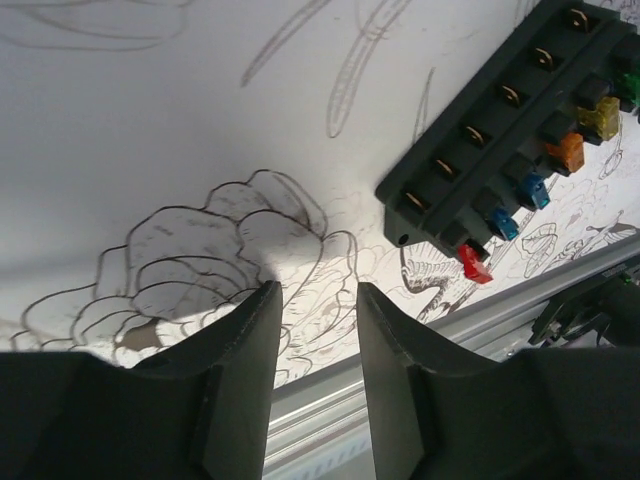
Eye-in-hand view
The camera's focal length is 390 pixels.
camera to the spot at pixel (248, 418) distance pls 3.7 inches
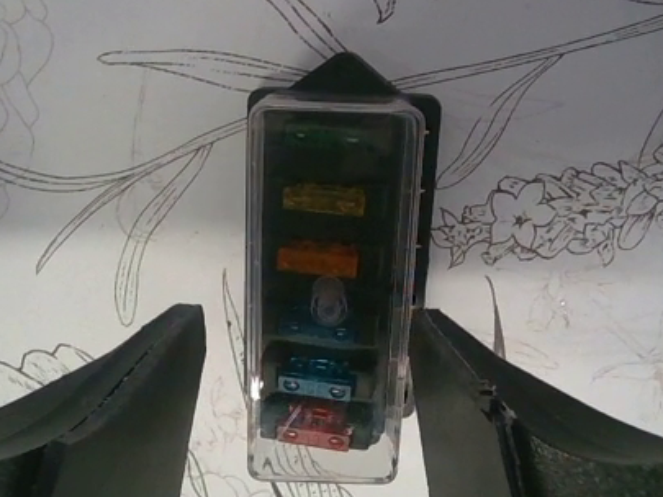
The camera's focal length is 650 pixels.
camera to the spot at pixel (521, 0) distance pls 6.6 inches
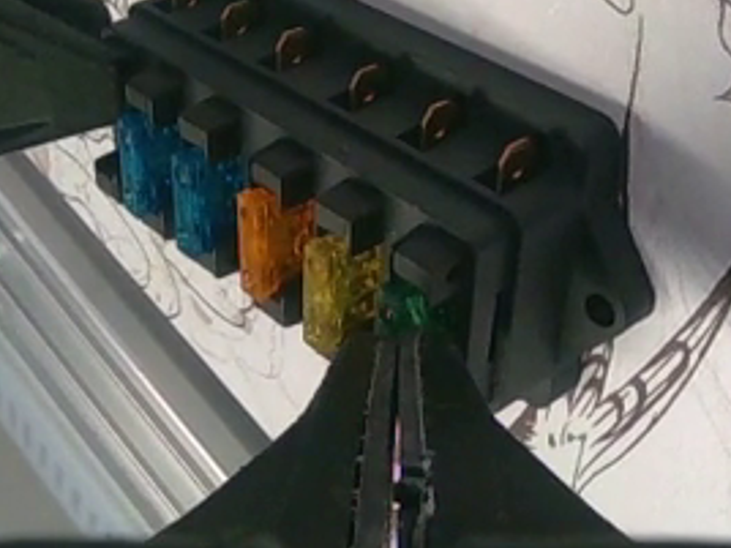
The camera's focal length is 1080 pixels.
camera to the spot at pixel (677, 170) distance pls 5.7 inches
